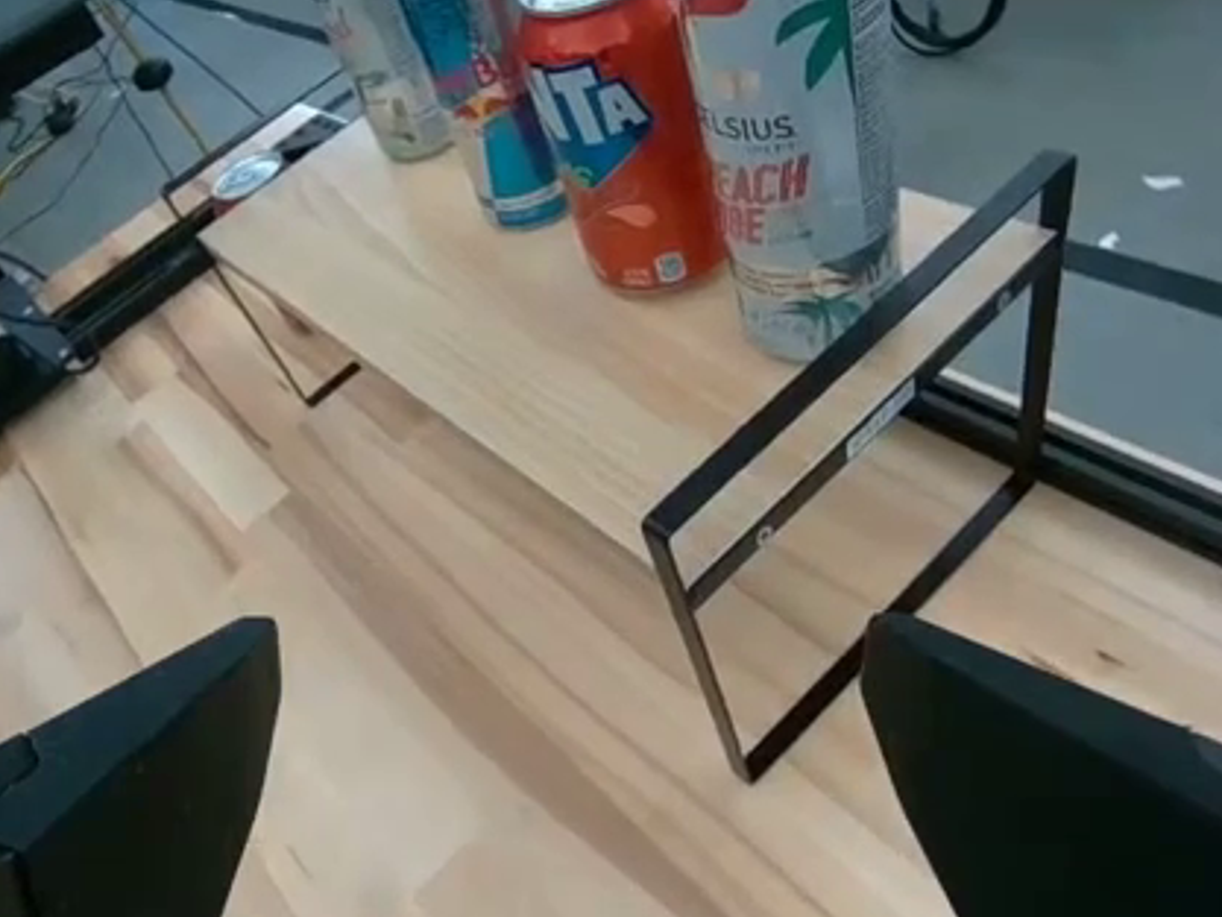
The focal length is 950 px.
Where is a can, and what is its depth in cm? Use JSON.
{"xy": [783, 10], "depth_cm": 24.2}
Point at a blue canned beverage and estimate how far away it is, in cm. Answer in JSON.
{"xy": [505, 147], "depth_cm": 41.8}
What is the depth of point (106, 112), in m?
3.570
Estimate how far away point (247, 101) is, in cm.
319.2
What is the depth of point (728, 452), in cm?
28.4
